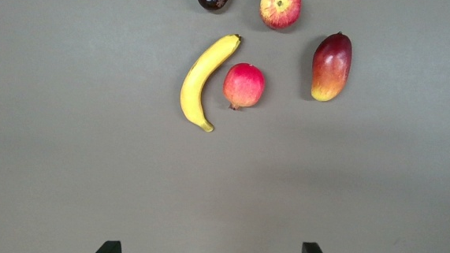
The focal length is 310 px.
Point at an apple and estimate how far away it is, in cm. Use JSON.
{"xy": [281, 5], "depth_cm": 51.1}
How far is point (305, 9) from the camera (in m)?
0.569
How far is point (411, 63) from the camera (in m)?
0.579
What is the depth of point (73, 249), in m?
0.689
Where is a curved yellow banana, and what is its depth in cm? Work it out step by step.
Location: (193, 86)
Endpoints: (192, 122), (219, 39)
Apparent span = √((219 - 192)² + (122 - 39)²) = 87 px
Physical span ≈ 16.3 cm
Depth = focal length · physical span / apparent span = 310 · 16.3 / 87 = 58.1 cm
